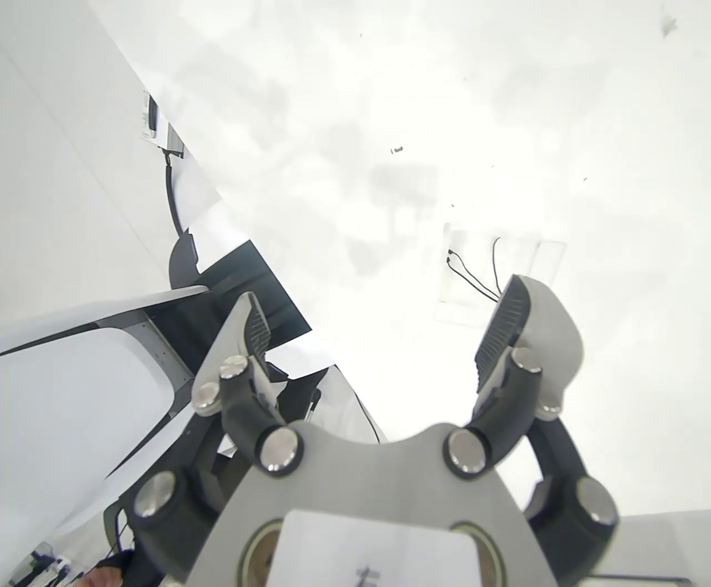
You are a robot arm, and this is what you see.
Distance of the spot at pixel (198, 168) from the lens (centimetres)? Answer: around 104.6 cm
Which lies at the greater depth: the spot at pixel (341, 115) or the spot at pixel (502, 372)? Answer: the spot at pixel (341, 115)
For this image, determine the depth of the spot at pixel (637, 108). Answer in centimetres. Answer: around 19.2 cm
How much distance separates the camera from the spot at pixel (189, 468) (centimetres)? Answer: around 6.5 cm
Compute the depth of the spot at pixel (471, 386) in camera coordinates. Answer in centimetres. Answer: around 30.4 cm
Need depth of the spot at pixel (517, 207) from the camera. Answer in centimetres. Answer: around 23.3 cm
